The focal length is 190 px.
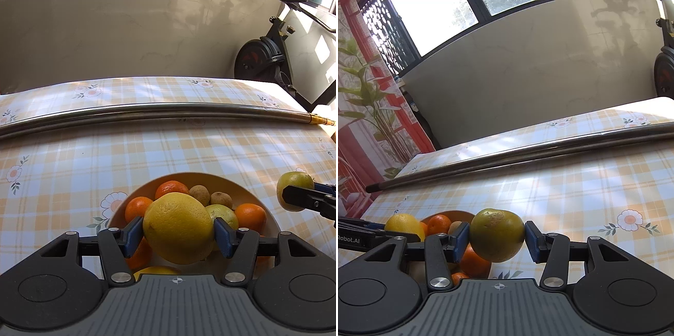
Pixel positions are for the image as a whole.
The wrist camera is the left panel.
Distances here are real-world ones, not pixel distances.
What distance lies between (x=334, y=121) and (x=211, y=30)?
115.2cm

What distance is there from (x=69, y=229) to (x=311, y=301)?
0.740ft

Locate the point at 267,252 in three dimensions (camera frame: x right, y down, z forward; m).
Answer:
(0.052, 0.044, 0.085)

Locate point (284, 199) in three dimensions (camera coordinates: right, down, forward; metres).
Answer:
(0.121, 0.033, 0.173)

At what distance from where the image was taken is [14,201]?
0.199 metres

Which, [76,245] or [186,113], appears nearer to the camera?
[76,245]

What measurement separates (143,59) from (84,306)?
148.9 cm

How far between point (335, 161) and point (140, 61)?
4.433ft

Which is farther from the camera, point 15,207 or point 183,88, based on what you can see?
point 183,88

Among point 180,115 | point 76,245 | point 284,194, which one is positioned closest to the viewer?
point 76,245

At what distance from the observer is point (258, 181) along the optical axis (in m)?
0.270

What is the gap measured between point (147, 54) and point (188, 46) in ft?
1.004

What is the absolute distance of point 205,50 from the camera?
50.60 inches

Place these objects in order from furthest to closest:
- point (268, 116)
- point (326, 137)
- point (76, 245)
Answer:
point (326, 137) > point (268, 116) > point (76, 245)

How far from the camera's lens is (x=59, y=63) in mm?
1091

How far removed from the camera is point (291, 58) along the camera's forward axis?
3.290 ft

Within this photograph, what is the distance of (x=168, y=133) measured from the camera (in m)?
0.310

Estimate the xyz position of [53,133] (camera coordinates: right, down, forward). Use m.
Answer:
(-0.195, -0.061, 0.284)

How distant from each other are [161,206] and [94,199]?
127mm

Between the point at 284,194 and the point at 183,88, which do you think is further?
the point at 183,88

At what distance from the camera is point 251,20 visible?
1.085 metres

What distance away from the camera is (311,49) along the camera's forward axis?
0.844 m

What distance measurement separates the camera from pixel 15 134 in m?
0.259
